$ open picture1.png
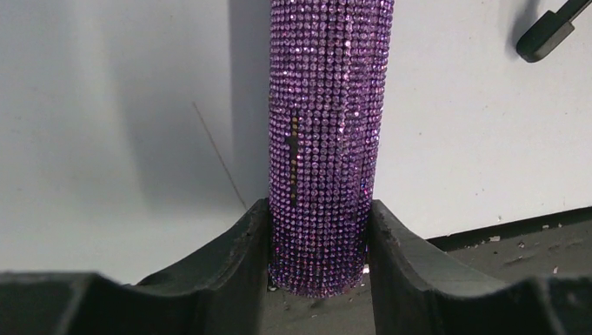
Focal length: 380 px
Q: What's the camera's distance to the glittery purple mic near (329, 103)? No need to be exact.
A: 11 cm
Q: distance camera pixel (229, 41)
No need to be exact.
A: 13 cm
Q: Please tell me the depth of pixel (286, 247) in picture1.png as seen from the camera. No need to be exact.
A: 13 cm
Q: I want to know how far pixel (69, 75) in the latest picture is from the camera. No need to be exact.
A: 12 cm
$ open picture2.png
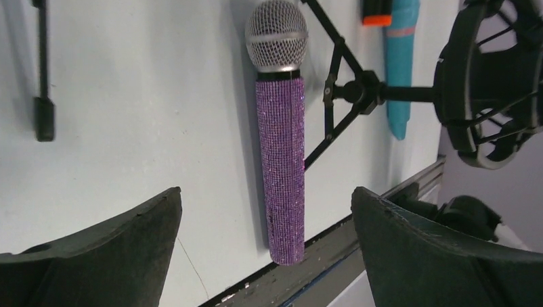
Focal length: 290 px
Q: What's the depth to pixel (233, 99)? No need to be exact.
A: 24 cm
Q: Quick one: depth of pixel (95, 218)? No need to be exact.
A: 18 cm
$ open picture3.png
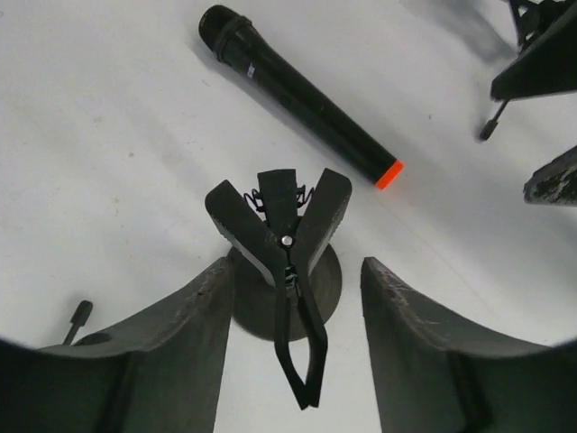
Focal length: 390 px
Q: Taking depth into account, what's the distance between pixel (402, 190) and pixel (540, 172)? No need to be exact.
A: 22 cm
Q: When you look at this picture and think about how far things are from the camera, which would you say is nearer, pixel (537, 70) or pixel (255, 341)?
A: pixel (537, 70)
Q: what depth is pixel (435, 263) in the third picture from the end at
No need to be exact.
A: 8 cm
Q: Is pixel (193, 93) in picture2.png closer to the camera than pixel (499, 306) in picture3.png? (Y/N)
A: Y
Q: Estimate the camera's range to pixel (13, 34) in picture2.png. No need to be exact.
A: 14 cm
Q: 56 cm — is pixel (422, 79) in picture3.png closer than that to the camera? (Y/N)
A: Y
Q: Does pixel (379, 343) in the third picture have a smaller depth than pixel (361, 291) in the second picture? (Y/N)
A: Y
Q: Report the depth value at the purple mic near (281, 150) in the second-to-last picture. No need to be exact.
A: 25 cm
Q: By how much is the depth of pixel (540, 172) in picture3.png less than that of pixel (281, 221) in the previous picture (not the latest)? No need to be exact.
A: 12 cm
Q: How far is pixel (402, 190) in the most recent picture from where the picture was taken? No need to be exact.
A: 38 cm
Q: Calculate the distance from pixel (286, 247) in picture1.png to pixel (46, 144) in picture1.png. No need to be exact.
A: 9 cm
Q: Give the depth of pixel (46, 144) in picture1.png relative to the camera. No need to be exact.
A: 13 cm
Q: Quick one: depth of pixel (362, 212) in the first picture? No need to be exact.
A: 13 cm
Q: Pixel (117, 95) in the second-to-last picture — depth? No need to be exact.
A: 18 cm
